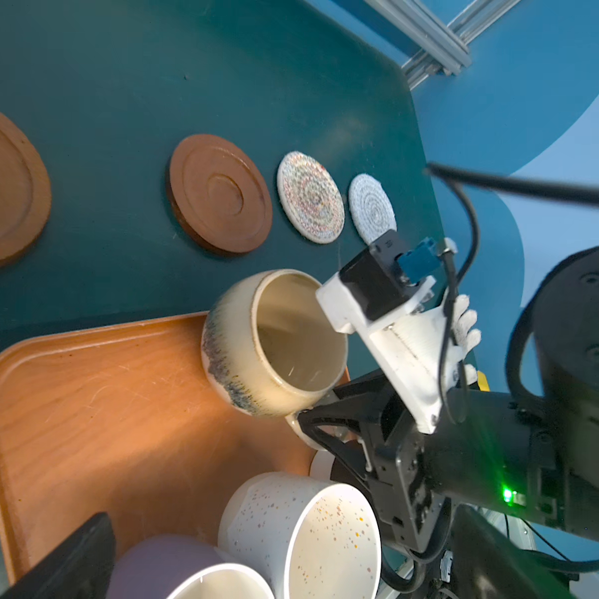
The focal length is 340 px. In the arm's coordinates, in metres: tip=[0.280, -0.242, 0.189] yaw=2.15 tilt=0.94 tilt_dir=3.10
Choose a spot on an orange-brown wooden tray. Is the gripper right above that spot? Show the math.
Orange-brown wooden tray: at (109, 431)
Where the gripper would land: (114, 463)
Offset right in the image ≈ -0.005 m
Offset up in the image ≈ 0.019 m
Image right, in the arm's axes = (cos(yaw), sin(yaw)) = (cos(2.15), sin(2.15)) = (-0.547, 0.837)
Image up, in the arm's axes = (-sin(yaw), cos(yaw)) = (-0.837, -0.547)
Move = offset right × image right + offset up × image up = -0.005 × (-0.547, 0.837) + 0.019 × (-0.837, -0.547) = (-0.013, -0.015) m
Target = tip + move = (0.280, -0.242) + (-0.013, -0.015) = (0.267, -0.257) m
Distance to move = √((-0.013)² + (-0.015)²) = 0.01985 m
Lined up (within 0.02 m)? 0.01985 < 0.02, so yes
